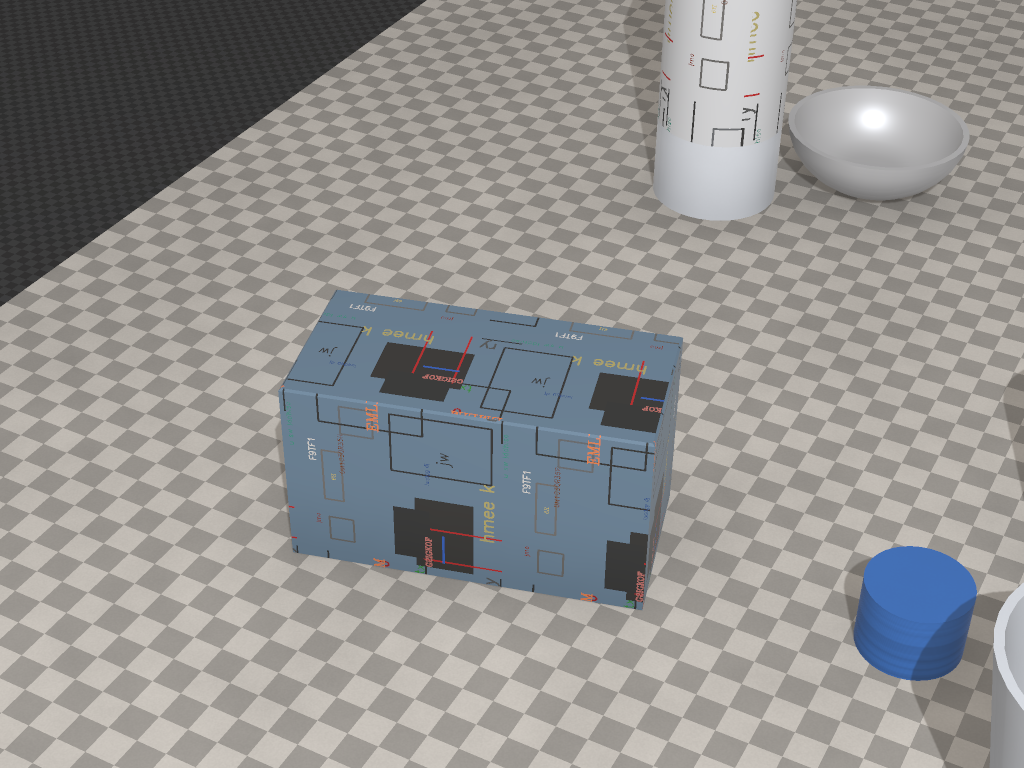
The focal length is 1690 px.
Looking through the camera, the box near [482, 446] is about 572 millimetres away.
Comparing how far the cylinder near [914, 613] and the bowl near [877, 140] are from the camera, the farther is the bowl.
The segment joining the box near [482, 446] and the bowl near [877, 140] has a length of 384 millimetres.
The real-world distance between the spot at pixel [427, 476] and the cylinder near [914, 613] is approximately 171 millimetres.
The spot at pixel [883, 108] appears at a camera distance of 866 millimetres.
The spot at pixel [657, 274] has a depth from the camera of 777 millimetres.
